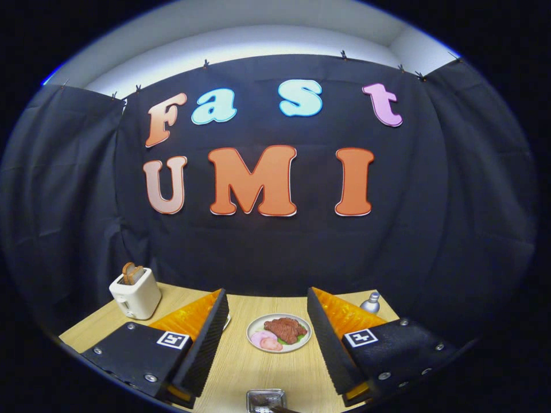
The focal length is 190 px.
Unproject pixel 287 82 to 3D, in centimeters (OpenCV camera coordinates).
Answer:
(5.7, -61.7, 64.7)

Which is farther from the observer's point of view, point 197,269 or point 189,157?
point 197,269

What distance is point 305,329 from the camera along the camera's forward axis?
0.45m

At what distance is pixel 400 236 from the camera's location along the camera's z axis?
2.311 ft

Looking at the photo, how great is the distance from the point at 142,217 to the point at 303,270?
0.88 m

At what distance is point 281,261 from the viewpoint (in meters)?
0.77

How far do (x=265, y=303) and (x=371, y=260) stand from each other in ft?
1.66

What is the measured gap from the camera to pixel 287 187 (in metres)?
0.71

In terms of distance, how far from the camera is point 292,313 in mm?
571

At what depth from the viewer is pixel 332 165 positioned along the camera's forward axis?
2.249 feet

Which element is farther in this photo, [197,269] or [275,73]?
[197,269]

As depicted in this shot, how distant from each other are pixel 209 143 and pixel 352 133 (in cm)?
58.8

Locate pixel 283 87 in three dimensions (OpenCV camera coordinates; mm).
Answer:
(41, -587, 653)

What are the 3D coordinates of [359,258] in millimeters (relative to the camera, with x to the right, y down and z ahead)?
(366, 255, 735)

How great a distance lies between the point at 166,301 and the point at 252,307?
0.36 meters

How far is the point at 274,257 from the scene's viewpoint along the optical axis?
76.7cm

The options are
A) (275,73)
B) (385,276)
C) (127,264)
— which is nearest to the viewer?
(127,264)

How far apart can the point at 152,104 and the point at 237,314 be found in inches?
48.55

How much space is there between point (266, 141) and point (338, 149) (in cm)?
28.1

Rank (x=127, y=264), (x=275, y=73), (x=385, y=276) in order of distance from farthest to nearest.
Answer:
1. (x=385, y=276)
2. (x=275, y=73)
3. (x=127, y=264)

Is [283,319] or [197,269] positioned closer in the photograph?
[283,319]

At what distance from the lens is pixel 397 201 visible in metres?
0.68

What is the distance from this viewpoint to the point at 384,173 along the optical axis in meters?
0.67
